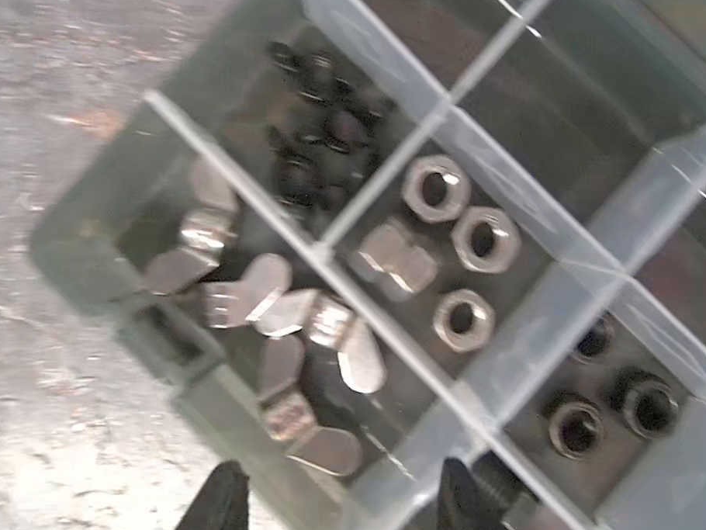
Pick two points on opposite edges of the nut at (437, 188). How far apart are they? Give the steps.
True span ~ 2.7 cm
Edges: (403, 188), (470, 188)
Span in pixels = 470 - 403 = 67 px
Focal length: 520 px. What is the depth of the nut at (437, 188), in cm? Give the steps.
Distance = focal length * true span / span in pixels = 520 * 2.7 / 67 = 21.0 cm
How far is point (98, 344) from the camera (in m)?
0.22
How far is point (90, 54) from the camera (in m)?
0.23
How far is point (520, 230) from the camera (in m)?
0.22
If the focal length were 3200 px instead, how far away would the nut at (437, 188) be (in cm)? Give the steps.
Distance = focal length * true span / span in pixels = 3200 * 2.7 / 67 = 129.0 cm
